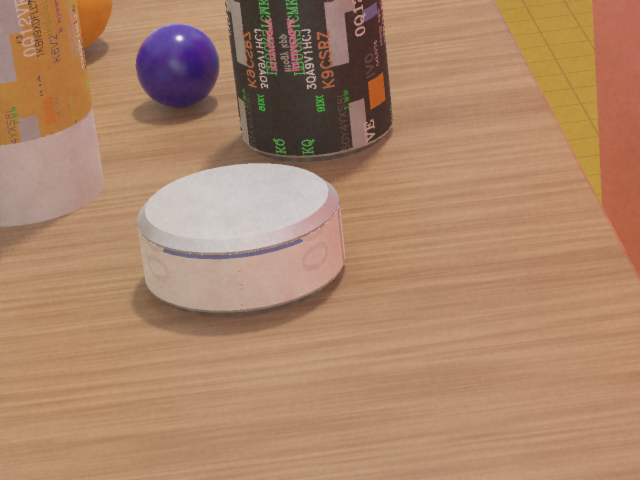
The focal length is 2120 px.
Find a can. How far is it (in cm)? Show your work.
Position in the image: (241, 239)
Edges: (142, 254), (341, 225)
Size in the image = √((341 - 142)² + (254 - 225)²) = 201 px
Physical size ≈ 8.3 cm
Distance from the camera = focal length · physical size / size in the image = 2120 · 8.3 / 201 = 87.5 cm
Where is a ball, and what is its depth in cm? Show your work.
Position in the image: (177, 65)
Edges: (136, 66), (219, 66)
Size in the image = 219 - 136 = 83 px
Physical size ≈ 4.2 cm
Distance from the camera = focal length · physical size / size in the image = 2120 · 4.2 / 83 = 107.3 cm
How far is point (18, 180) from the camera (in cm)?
96.4
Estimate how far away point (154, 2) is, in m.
1.252
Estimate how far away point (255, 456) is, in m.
0.762
